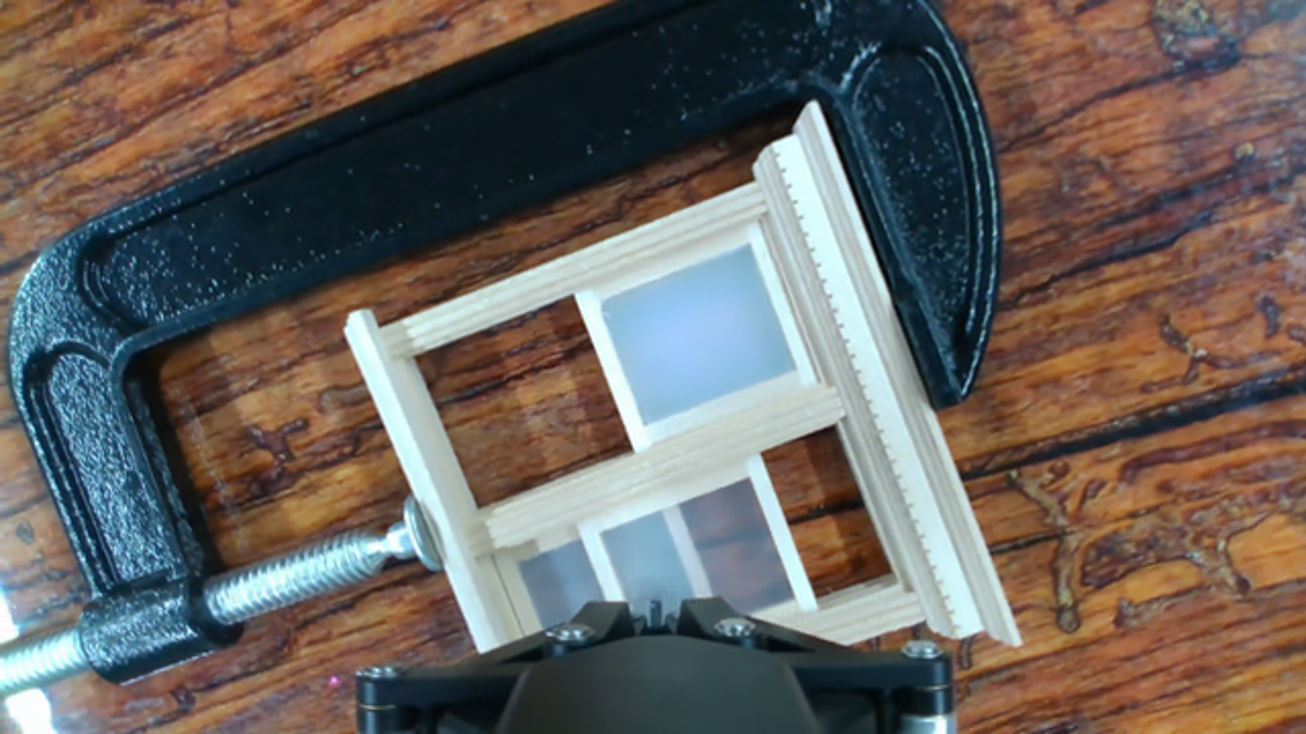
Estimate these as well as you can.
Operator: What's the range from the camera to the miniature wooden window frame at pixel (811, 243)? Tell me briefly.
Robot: Depth: 25.9cm.
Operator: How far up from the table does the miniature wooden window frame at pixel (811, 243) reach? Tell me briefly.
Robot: It stands 2.3cm high.
